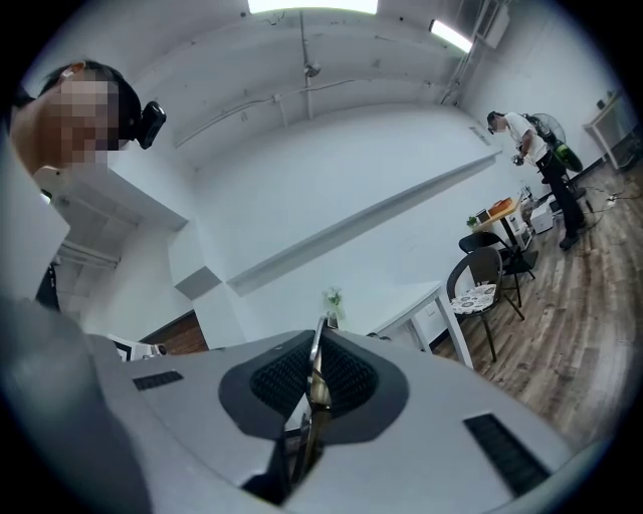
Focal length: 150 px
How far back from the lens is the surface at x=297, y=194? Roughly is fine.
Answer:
That's 142 cm.
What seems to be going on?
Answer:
Using or testing a hand-held gripper
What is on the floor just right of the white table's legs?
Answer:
It is a dark chair with a patterned seat cushion.
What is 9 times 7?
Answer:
Nine times seven is 63.
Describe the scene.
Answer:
A wide fisheye view shows a white-walled room with a wood-look floor and bright ceiling lights. A person with a head-mounted device is close on the left, and another person stands far off on the right near a fan. Chairs, tables and some green plants are also in view, with a grey gripper device in the foreground.
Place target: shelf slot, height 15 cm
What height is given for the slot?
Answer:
15 cm
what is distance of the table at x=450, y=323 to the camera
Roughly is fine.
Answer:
It's roughly 70 cm from the lens.
